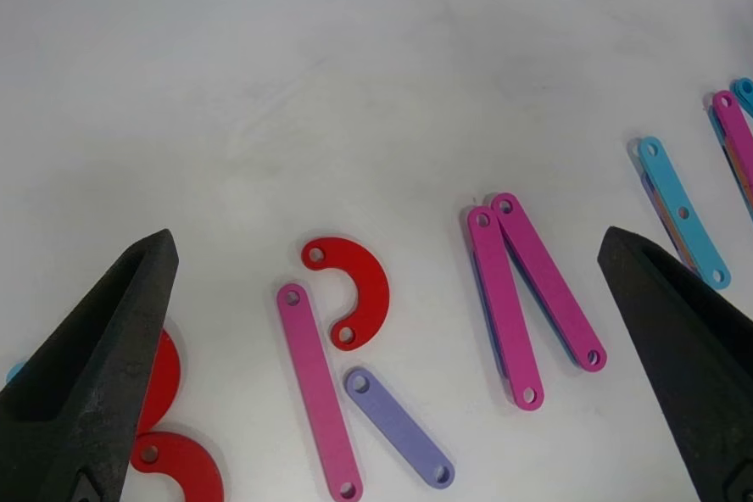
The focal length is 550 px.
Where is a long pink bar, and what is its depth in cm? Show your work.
Position in the image: (488, 248)
Edge pixels: (476, 207), (530, 409)
Span in the image = sqrt((530 - 476)**2 + (409 - 207)**2) = 209 px
Actual span ~ 13.0 cm
Distance from the camera = focal length * actual span / span in the image = 550 * 13.0 / 209 = 34.2 cm
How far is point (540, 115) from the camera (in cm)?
38.6
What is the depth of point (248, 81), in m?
0.341
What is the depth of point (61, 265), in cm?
29.7
